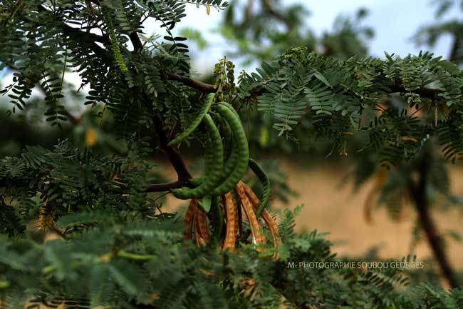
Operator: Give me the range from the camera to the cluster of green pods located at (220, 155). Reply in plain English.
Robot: The distance between the lens and the cluster of green pods located at (220, 155) is 41.8 inches.
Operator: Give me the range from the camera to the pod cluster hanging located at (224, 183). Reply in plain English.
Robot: The distance between the lens and the pod cluster hanging located at (224, 183) is 41.6 inches.
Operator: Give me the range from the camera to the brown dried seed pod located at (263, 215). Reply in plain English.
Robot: The distance between the lens and the brown dried seed pod located at (263, 215) is 44.0 inches.
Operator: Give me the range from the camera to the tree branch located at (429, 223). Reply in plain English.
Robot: The distance between the lens and the tree branch located at (429, 223) is 102.5 inches.
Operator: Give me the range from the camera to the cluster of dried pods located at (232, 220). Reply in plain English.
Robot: The distance between the lens and the cluster of dried pods located at (232, 220) is 42.8 inches.
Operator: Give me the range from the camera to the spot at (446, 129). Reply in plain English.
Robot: The distance between the lens and the spot at (446, 129) is 48.6 inches.
